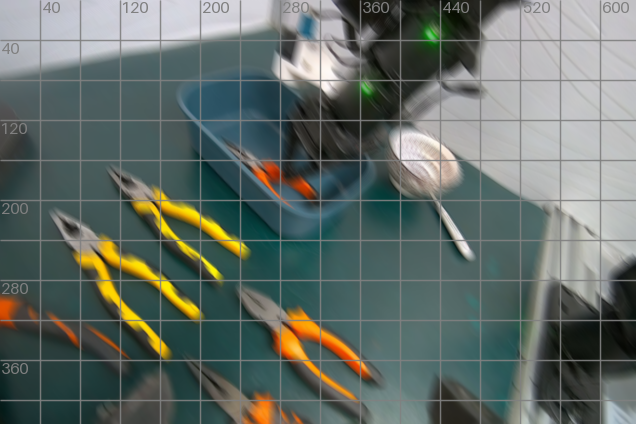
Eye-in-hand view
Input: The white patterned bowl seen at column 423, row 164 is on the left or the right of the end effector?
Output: My answer: right.
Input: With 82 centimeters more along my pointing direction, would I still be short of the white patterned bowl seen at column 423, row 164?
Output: no
